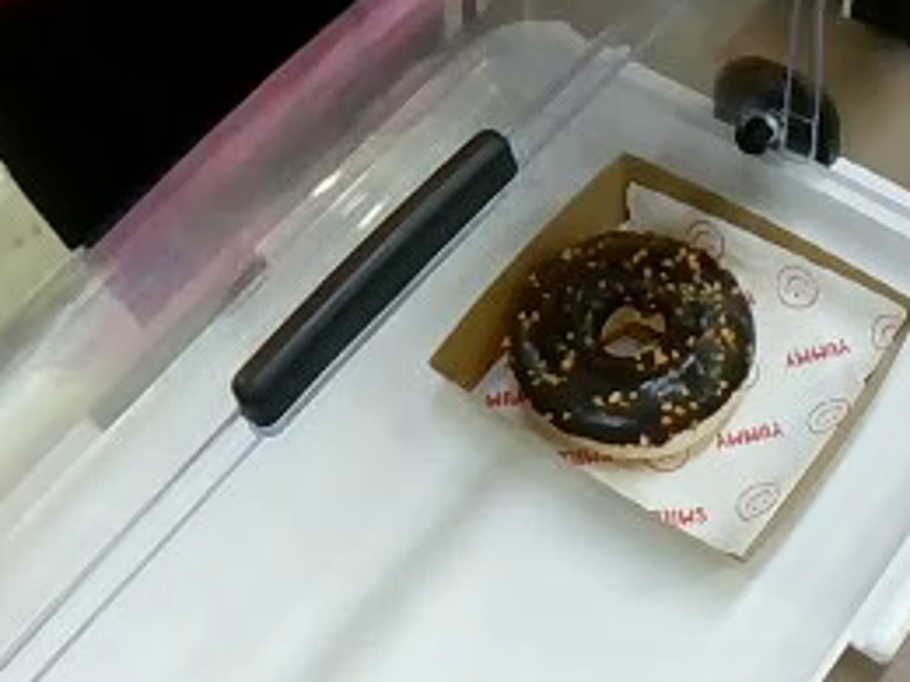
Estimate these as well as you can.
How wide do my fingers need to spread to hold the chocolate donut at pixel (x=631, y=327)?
93 mm.

